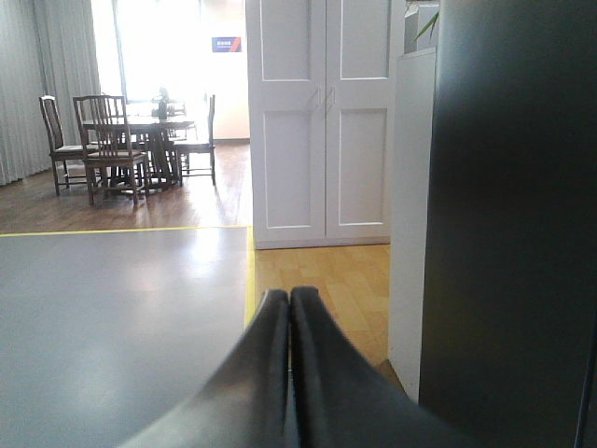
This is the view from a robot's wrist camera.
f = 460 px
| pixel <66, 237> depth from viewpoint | 3.09 m. |
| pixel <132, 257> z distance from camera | 2.67 m. |
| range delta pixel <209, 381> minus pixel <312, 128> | -2.46 m. |
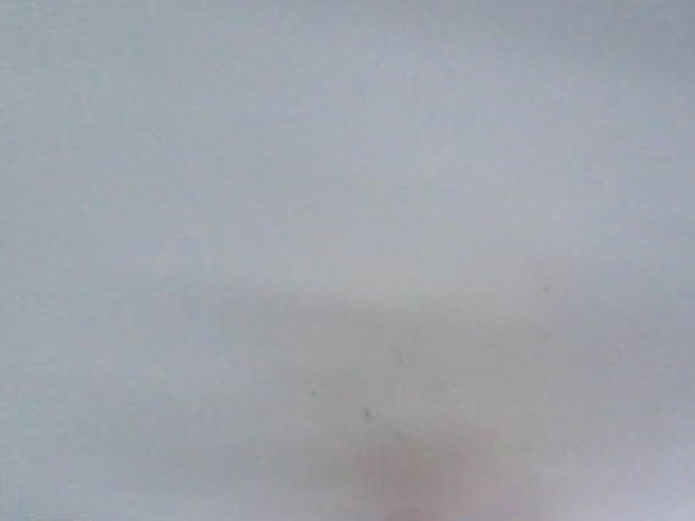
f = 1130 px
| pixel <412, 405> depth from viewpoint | 0.20 m. |
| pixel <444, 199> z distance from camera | 0.18 m. |
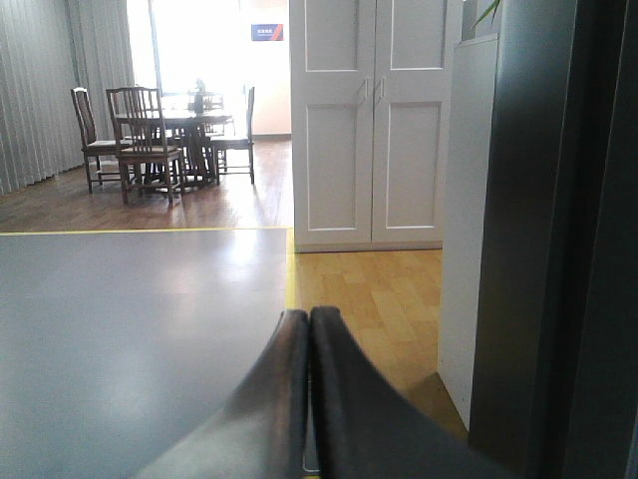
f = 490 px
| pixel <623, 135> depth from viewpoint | 0.26 m. |
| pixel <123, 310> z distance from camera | 2.14 m. |
